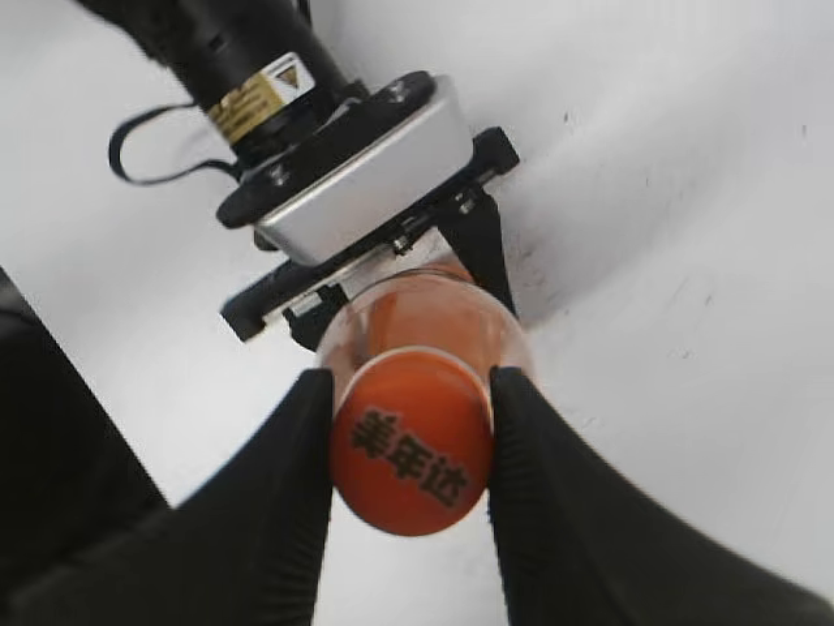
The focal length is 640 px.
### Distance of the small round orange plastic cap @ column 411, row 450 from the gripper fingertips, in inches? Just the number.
0.8

